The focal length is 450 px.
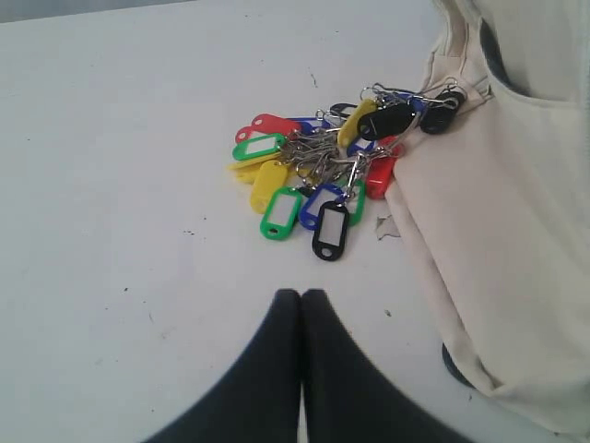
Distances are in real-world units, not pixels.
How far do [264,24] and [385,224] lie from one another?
1.213 feet

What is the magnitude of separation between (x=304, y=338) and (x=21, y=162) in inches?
15.34

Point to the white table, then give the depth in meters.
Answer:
(112, 185), 0.365 meters

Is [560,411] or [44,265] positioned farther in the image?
[44,265]

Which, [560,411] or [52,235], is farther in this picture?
[52,235]

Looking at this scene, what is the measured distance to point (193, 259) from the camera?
0.303m

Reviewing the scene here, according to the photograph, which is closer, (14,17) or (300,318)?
(300,318)

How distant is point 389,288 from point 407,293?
1.1 cm

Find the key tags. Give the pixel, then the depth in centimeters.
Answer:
(313,176), 35.1 centimeters

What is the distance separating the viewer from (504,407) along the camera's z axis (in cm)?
22.3

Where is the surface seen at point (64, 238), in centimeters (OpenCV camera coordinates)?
(-16.2, 2.6, 32.4)

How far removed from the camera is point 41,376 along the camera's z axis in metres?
0.249

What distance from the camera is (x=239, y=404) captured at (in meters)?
0.068

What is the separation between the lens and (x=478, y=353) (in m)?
0.225

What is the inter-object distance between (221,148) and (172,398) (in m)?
0.216

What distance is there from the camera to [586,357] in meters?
0.195

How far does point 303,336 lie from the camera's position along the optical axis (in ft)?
0.300

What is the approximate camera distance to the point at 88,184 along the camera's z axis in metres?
0.368

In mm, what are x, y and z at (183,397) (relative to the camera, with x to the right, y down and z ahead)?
(-57, 101, 236)
